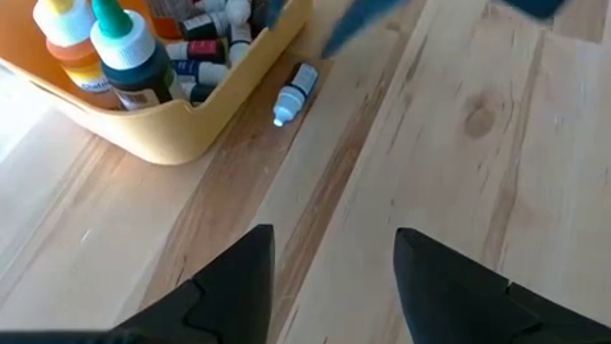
What is the distance between the food coloring bottles at [128, 31] and pixel [288, 322], measured point to point, in centimetres?

about 17.4 cm

How much more remote from the camera is pixel [406, 185] than pixel [288, 322], in centimetres?

about 3.8 cm

What's the distance from my viewpoint to the food coloring bottles at [128, 31], in centimetres?

about 20.9 cm

